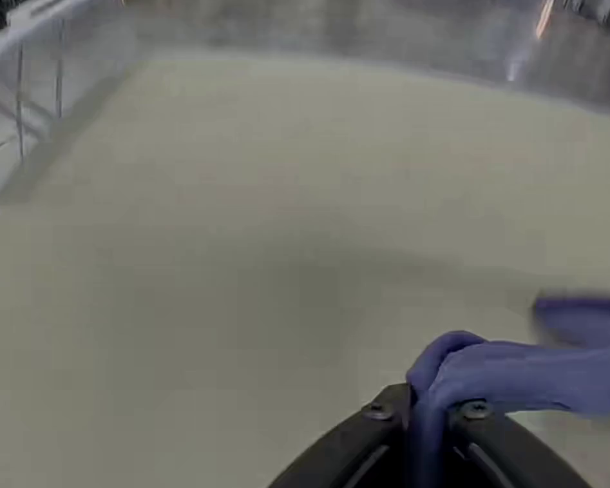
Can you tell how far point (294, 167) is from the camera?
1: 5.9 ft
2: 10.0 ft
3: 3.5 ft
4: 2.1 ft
4
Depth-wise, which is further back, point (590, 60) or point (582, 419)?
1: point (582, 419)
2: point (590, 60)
2
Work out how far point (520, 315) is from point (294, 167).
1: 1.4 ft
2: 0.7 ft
1
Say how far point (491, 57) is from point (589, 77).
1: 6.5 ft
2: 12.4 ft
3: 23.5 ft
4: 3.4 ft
4
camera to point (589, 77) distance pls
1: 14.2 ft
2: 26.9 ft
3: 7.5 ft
3
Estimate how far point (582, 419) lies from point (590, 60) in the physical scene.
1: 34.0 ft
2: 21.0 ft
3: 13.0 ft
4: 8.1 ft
3
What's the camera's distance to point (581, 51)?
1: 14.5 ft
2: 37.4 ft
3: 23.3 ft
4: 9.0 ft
4
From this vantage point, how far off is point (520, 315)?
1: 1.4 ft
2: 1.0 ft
1
